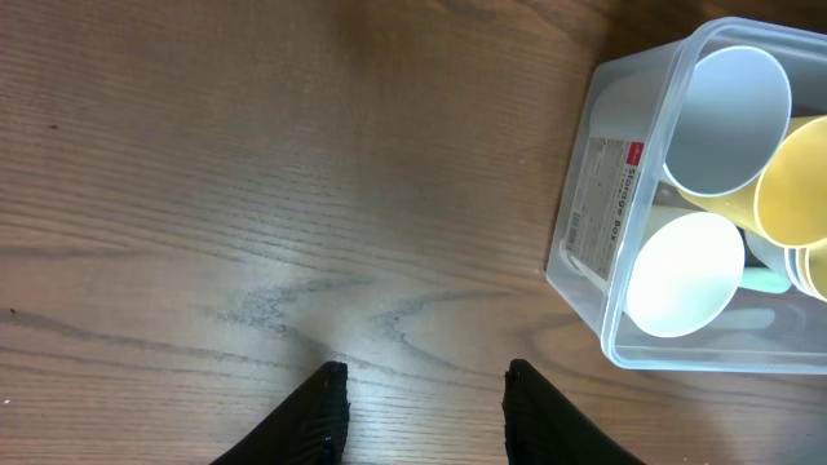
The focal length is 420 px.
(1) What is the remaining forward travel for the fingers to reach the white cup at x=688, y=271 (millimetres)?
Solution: 136 millimetres.
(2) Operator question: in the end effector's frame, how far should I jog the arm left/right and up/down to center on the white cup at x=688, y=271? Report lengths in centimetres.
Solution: 15.7 centimetres to the right, 5.3 centimetres down.
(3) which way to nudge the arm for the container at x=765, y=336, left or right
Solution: Right.
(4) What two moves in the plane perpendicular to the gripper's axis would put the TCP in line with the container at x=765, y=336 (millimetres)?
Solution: 325 millimetres to the right, 184 millimetres down.
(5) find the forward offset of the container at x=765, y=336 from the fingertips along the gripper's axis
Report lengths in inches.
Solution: 9.3 inches.
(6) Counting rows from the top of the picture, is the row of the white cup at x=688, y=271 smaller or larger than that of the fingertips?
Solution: Smaller.
